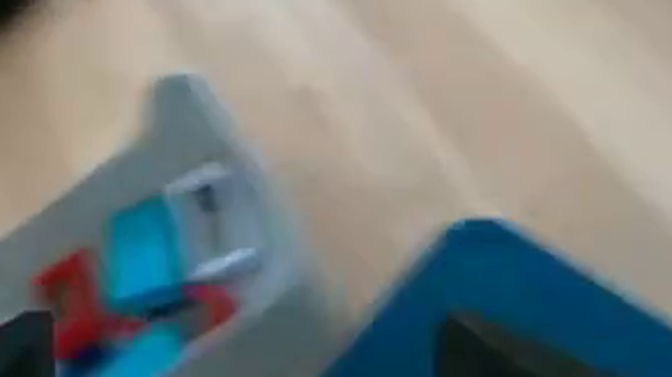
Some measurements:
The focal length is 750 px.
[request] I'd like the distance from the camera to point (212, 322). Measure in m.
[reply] 0.351 metres
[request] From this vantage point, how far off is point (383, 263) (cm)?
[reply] 35.9 centimetres
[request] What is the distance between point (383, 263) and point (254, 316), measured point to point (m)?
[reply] 0.096 metres
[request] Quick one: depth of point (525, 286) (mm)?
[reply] 292 millimetres
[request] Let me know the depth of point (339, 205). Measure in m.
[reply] 0.382 metres
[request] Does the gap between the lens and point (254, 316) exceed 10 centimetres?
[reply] Yep
